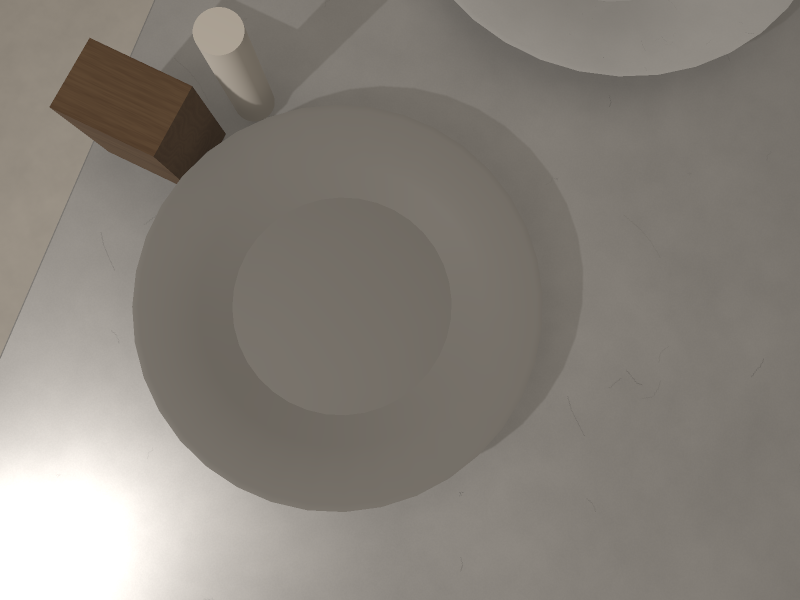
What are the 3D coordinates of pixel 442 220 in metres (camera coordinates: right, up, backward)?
(0.023, 0.043, -0.300)

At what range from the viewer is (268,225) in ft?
0.990

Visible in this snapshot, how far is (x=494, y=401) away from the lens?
11.00 inches

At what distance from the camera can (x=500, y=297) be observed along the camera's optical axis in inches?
11.43

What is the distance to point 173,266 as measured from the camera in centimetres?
28.5

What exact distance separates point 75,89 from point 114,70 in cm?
2.0

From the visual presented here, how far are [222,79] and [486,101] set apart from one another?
0.146m

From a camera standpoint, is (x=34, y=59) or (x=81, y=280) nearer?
(x=81, y=280)

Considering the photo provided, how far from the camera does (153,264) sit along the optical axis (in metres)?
0.280

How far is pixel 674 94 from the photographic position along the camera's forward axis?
1.053 ft

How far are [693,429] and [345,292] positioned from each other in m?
0.205

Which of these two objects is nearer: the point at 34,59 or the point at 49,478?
the point at 49,478

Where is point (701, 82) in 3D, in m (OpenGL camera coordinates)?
(0.177, 0.128, -0.322)

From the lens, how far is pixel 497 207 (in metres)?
0.289

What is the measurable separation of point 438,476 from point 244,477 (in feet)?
0.313

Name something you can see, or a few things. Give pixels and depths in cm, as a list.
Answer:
- cylinder (234, 62): 25.2 cm
- block (137, 111): 25.4 cm

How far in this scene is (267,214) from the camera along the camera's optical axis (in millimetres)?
301

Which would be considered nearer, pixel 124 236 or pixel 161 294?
pixel 161 294
